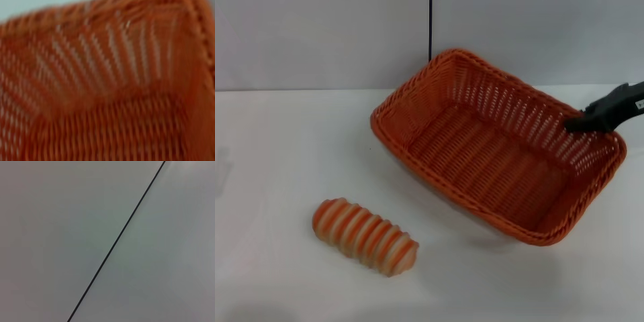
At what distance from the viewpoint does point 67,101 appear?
1.237 ft

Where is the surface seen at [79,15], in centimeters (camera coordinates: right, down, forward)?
(-2.1, -4.9, 31.8)

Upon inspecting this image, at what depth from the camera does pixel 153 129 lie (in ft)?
1.110

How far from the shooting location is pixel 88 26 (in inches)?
12.65

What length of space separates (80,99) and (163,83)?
78 mm

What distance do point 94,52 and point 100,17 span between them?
0.120 ft

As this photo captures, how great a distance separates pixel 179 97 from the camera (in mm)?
345

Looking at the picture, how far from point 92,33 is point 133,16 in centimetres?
3.6

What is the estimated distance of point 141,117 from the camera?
349 mm

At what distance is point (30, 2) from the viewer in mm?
504

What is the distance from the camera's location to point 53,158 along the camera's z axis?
34.7cm

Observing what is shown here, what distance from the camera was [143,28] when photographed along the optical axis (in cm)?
32.1

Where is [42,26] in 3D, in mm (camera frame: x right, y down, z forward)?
(-50, -42, 326)

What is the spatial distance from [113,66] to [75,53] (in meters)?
0.034

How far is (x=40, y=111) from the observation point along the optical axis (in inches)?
14.91

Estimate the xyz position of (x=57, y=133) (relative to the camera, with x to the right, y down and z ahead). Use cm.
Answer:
(-4.4, 4.6, 36.3)

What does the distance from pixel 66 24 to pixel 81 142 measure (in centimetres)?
10.1

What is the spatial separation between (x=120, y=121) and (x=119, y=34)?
0.076 metres
